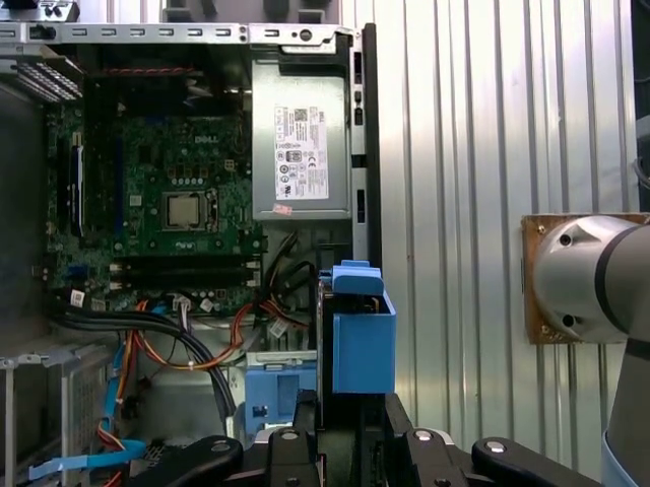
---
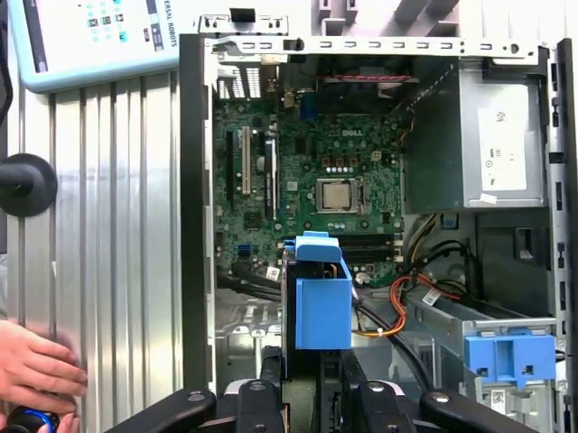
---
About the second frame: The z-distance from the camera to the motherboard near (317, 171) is 46.9 centimeters.
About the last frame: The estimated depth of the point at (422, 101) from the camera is 42.0 centimeters.
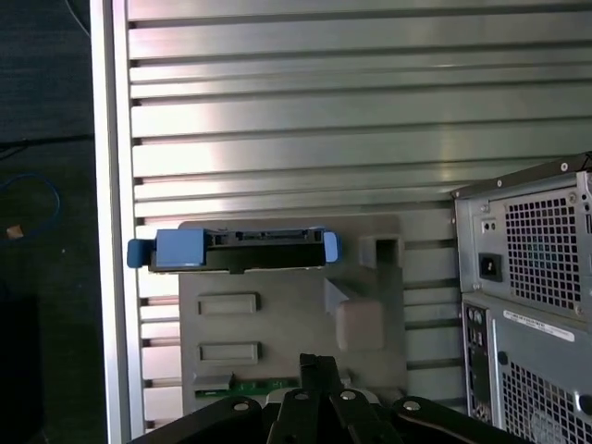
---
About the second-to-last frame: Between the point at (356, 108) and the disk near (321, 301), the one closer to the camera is the disk near (321, 301).
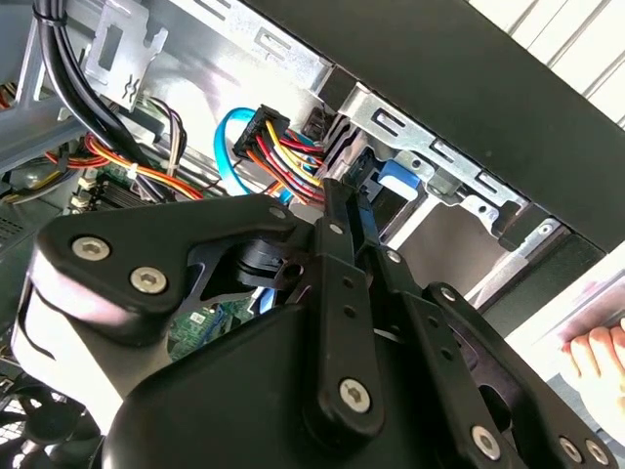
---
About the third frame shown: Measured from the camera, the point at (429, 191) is 36.9 centimeters away.
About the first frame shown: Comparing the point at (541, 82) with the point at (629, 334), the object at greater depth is the point at (541, 82).
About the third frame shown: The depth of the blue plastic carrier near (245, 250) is 20.8 centimeters.
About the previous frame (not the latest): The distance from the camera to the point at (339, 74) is 37.1 centimeters.
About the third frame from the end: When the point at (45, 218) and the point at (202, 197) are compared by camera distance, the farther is the point at (45, 218).
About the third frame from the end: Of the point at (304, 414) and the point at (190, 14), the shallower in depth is the point at (304, 414).
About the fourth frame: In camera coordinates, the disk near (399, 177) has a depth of 15.6 centimeters.
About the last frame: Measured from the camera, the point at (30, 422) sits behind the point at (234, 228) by 22.9 centimeters.
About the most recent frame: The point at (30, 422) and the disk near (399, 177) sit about 37.2 centimeters from each other.
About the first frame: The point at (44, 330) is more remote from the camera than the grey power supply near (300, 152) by 12.1 centimeters.
